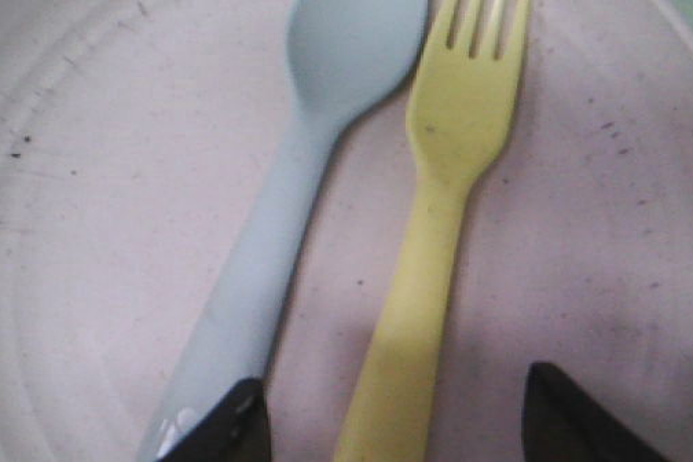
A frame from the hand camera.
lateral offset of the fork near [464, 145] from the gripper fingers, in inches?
0.6in to the right

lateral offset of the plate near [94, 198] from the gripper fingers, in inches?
3.0in to the left

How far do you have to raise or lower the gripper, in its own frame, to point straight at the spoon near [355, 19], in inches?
2.5in up

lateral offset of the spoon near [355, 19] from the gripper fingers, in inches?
0.5in to the left

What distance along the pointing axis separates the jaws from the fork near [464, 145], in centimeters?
about 6.3cm

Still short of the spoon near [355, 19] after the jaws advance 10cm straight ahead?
nope

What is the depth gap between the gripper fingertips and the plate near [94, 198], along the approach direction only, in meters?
about 0.062m

